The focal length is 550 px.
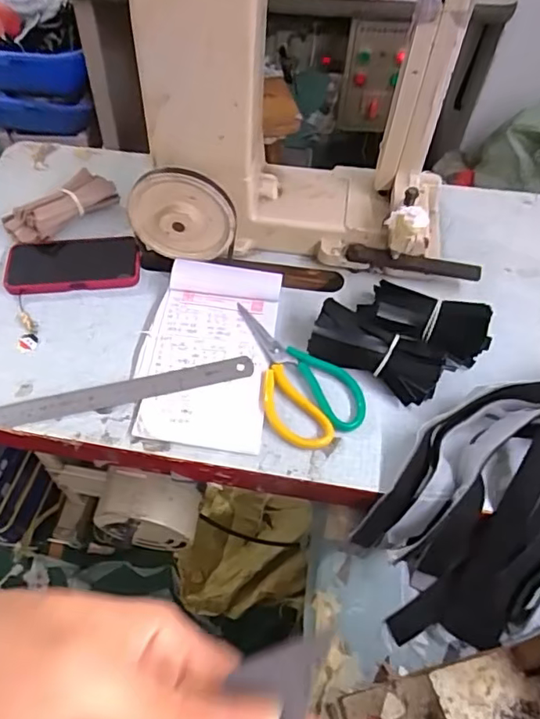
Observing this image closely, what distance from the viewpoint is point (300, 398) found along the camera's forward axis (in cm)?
59.8

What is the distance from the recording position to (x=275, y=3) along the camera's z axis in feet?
4.26

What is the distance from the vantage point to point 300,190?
74.8 cm

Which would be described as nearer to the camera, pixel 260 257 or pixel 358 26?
pixel 260 257

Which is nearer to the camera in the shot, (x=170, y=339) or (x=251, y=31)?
(x=251, y=31)

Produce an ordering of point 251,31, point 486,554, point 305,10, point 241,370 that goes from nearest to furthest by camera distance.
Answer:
point 251,31 → point 486,554 → point 241,370 → point 305,10

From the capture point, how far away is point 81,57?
1.48 meters

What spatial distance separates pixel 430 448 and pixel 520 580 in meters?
0.14

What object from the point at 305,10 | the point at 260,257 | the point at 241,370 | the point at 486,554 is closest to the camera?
the point at 486,554

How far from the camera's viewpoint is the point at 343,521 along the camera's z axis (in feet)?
1.94

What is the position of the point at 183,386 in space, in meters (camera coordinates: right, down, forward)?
(-0.096, 0.030, 0.599)

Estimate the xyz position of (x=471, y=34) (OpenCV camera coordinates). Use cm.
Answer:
(51.5, -84.3, 147.4)

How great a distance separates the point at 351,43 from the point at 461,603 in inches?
57.47

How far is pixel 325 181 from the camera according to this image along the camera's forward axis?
760mm

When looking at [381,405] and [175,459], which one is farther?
[381,405]

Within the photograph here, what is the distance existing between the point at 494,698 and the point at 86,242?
25.02 inches

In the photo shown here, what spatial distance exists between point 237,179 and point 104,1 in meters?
0.97

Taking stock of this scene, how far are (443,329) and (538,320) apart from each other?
0.15 metres

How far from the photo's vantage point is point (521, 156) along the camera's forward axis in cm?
137.6

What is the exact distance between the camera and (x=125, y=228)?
28.97 inches

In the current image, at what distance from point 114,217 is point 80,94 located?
109.4 centimetres

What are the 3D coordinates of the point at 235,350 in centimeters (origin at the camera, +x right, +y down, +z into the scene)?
(-4.0, -1.1, 62.6)

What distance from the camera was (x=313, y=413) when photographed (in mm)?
589
